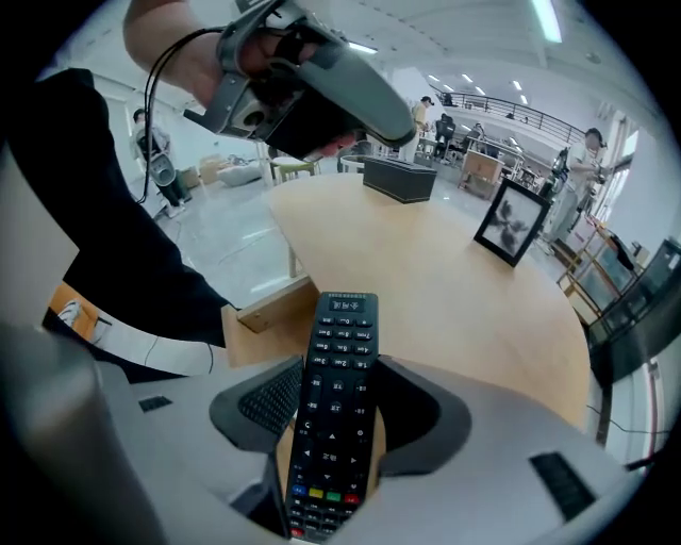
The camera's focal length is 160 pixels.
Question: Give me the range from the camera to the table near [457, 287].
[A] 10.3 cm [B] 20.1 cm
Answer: B

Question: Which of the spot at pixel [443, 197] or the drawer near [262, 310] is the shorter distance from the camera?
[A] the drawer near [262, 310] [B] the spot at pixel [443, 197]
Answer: A

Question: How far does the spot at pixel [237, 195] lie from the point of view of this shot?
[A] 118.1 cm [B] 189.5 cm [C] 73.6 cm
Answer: B

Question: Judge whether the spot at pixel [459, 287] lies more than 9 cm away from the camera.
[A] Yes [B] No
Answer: A

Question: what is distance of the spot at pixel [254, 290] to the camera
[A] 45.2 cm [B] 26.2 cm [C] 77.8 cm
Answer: C

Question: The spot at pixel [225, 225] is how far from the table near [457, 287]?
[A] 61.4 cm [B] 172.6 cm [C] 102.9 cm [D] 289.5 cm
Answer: B

